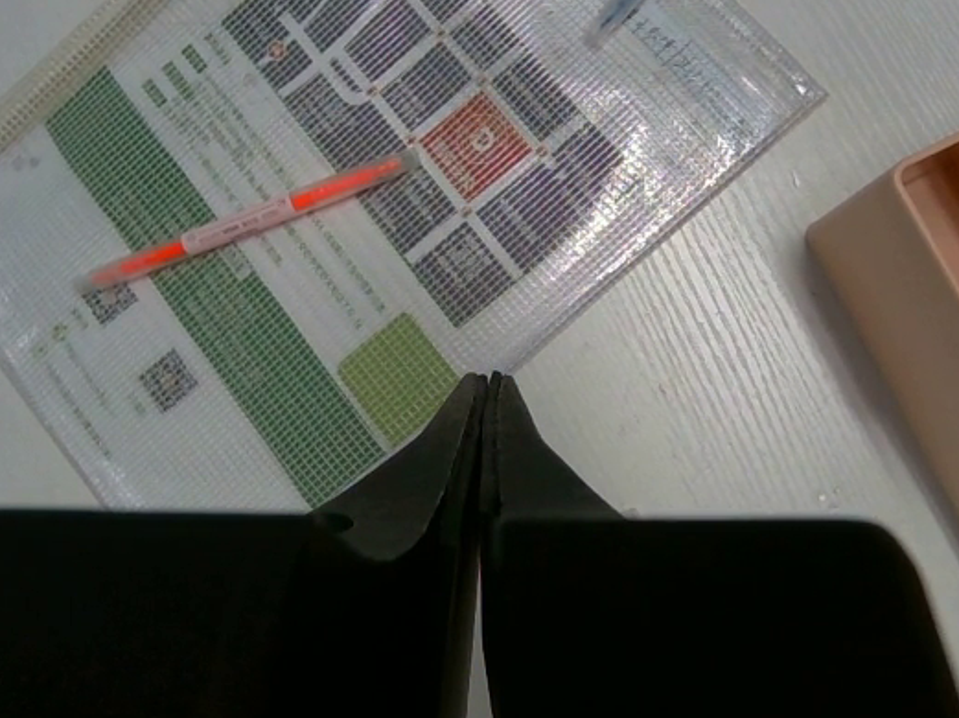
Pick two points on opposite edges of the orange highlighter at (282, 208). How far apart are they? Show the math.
Actual size ≈ 15.4 cm
Endpoints: (78, 287), (416, 158)
Size in the image = √((416 − 78)² + (287 − 158)²) = 362 px
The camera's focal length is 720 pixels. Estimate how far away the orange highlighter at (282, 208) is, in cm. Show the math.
Depth = focal length × actual size ÷ size in the image = 720 × 15.4 ÷ 362 = 30.6 cm
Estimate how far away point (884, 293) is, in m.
0.227
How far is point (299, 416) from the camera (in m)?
0.288
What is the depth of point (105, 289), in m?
0.303
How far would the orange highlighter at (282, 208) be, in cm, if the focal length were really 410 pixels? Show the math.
Depth = focal length × actual size ÷ size in the image = 410 × 15.4 ÷ 362 = 17.4 cm
